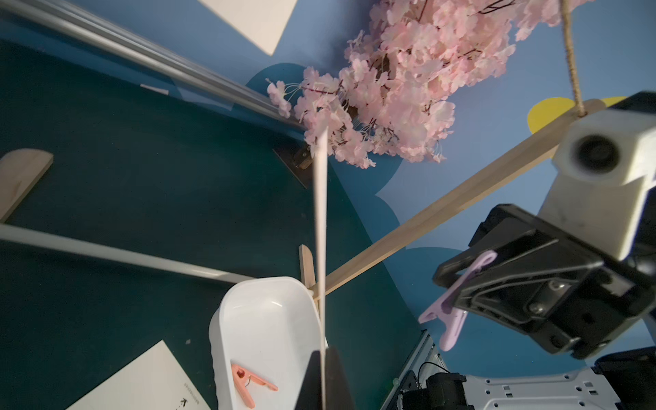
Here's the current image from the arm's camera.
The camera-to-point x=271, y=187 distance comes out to 547 mm.
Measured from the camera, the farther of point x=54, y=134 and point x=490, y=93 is point x=490, y=93.
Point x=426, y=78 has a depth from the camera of 342 mm.
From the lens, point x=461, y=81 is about 517 mm away.
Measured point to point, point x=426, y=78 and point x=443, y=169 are 401 mm apart.
